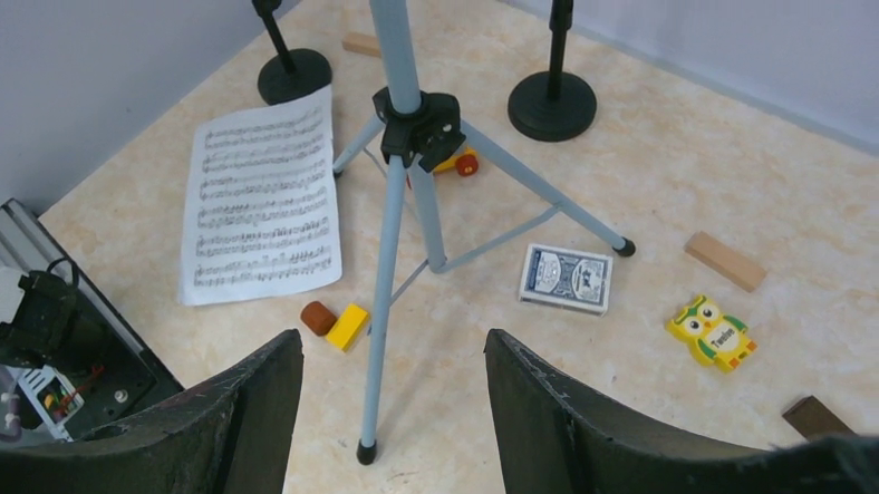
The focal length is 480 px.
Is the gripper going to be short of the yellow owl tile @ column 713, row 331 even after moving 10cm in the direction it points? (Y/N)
Y
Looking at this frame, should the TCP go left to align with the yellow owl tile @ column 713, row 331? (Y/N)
N
